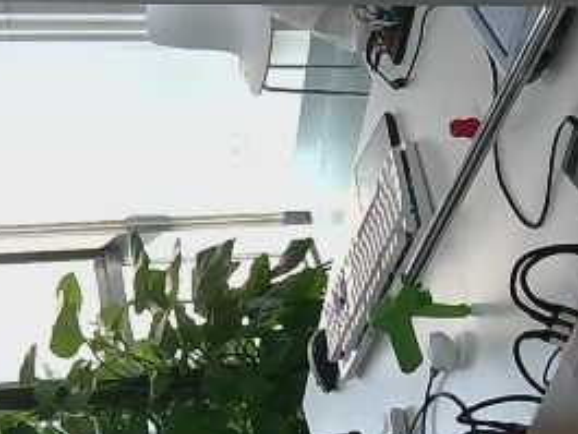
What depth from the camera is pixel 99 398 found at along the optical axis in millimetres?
3120

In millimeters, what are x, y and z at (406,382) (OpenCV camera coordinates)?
(157, 221, 1339)

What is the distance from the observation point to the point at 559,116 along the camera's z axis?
3.060 ft

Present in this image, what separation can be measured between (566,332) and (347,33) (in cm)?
94.0

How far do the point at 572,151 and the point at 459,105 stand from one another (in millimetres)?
297

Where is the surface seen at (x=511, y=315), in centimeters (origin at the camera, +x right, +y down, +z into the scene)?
(22.9, 10.1, 103.9)

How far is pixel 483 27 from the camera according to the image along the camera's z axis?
100.7cm

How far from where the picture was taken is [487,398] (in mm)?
1107

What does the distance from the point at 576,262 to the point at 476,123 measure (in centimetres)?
22.9

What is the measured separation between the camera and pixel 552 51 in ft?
3.051

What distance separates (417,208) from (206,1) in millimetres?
768

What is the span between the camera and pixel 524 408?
0.969 m

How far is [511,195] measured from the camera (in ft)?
3.355

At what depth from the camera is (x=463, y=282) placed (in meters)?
1.149

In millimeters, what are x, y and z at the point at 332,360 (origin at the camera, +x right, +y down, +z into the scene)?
(70, 232, 1620)

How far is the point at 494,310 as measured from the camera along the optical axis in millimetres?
1077
